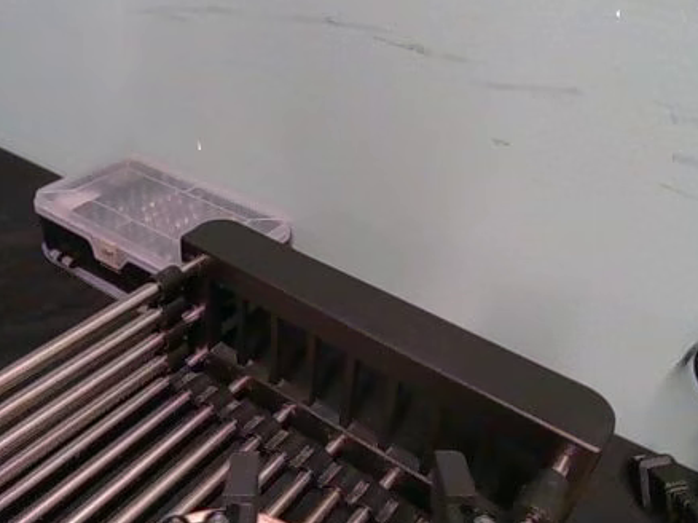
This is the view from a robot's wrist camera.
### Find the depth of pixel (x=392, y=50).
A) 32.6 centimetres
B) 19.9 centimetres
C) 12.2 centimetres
A

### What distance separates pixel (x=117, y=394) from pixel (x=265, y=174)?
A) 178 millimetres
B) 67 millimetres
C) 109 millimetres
A

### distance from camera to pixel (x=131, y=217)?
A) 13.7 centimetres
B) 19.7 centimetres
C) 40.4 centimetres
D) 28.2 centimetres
C

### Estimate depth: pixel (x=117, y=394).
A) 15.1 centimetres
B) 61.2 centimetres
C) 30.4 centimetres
C

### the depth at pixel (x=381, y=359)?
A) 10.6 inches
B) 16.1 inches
A

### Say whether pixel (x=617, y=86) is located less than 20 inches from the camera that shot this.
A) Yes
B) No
A

